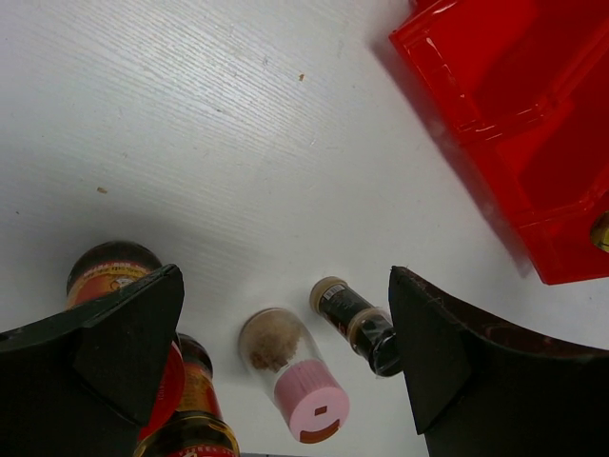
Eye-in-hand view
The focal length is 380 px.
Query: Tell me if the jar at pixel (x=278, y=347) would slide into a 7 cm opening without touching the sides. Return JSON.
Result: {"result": true}
